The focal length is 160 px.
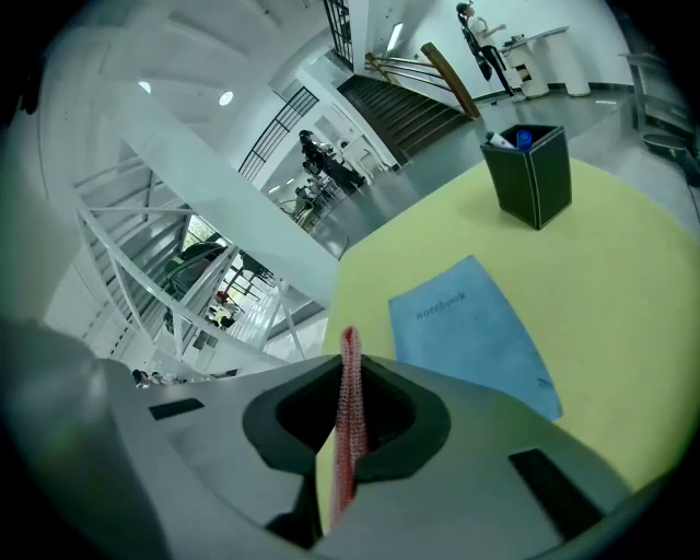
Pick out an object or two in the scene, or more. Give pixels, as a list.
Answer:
- pink cloth (347, 439)

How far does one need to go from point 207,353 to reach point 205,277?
1787 millimetres

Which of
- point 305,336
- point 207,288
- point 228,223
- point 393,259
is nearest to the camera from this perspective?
point 393,259

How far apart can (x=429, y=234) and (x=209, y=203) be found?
94.9 centimetres

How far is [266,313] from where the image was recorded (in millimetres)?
945

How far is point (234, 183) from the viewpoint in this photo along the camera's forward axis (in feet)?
2.30

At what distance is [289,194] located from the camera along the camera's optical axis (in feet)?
17.45

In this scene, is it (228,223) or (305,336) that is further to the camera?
(305,336)

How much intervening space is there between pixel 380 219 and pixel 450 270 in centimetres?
138.6

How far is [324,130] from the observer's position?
13.290ft

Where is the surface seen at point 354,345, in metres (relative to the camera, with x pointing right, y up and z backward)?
(0.002, -0.046, -0.104)

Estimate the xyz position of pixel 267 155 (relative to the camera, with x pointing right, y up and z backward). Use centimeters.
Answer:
(-290.3, 412.1, -465.2)

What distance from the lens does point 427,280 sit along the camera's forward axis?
25.0cm

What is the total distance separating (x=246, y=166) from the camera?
480.7 centimetres

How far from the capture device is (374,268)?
1.207 feet

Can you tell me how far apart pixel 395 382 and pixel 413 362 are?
131mm

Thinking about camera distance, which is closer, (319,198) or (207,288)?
(207,288)

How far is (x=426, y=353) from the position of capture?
0.573 feet
